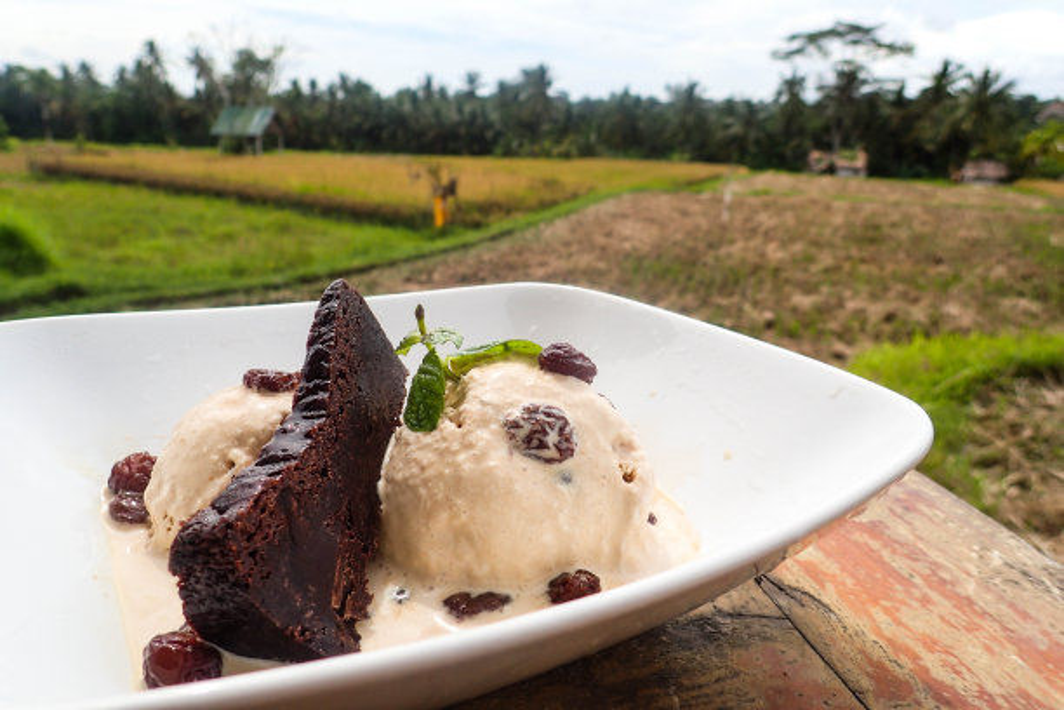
Give me the depth of the mint leaf garnish at x=447, y=368. No need to be exact. 262 mm
Give me the depth of the chocolate cake slice at x=303, y=503. No need to be exact. 187 mm
Give me the depth of the raisin at x=179, y=658. No need to be exact. 181 mm
I need the actual distance from the mint leaf garnish at x=447, y=368 to the chocolate cake slice at x=303, y=503, not the on-screen one. No need to be exact. 82 mm
